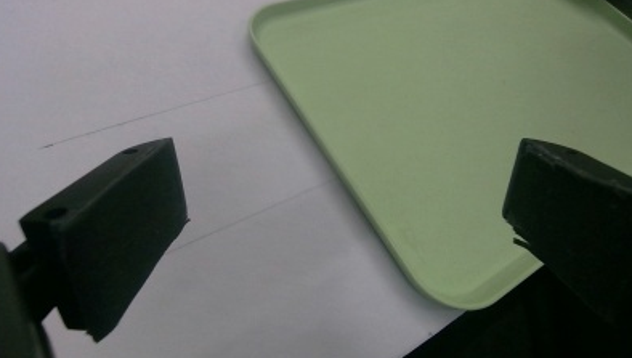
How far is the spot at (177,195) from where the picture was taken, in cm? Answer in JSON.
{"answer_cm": 8.7}
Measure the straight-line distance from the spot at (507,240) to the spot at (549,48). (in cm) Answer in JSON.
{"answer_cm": 21.5}
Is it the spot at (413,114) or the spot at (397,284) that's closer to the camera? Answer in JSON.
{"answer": "spot at (397,284)"}
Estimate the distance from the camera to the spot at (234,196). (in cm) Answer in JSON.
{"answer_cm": 21.8}
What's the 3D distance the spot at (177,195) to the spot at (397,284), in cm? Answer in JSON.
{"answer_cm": 15.6}
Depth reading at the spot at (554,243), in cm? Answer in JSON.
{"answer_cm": 7.6}
